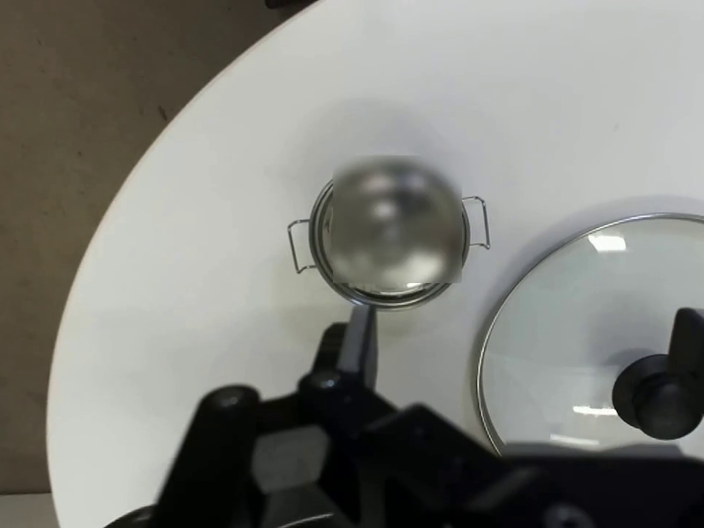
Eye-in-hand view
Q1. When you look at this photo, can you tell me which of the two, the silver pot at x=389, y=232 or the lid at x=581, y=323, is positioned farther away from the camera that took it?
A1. The lid lies farther out.

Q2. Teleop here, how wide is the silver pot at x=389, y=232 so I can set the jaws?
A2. It measures about 10.0 centimeters.

